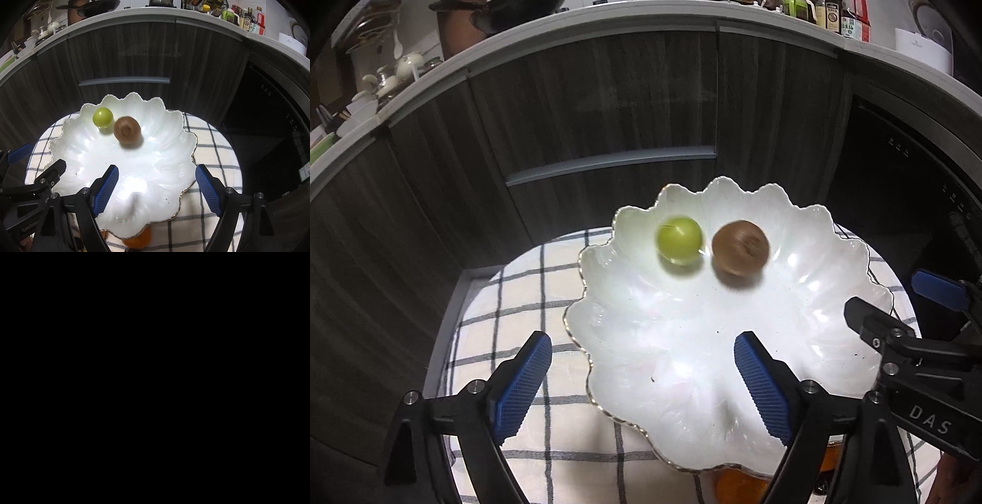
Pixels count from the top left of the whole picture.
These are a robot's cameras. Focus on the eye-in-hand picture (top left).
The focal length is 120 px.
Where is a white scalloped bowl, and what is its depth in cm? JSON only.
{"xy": [64, 139], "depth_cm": 20.6}
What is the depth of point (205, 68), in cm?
53.0
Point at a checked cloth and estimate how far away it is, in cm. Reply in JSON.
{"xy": [209, 147], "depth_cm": 26.4}
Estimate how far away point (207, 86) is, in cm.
61.4
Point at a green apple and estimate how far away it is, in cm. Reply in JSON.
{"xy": [102, 117], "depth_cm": 23.7}
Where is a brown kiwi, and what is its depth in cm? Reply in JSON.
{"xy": [127, 130], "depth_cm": 22.1}
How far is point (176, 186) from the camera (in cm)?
17.3
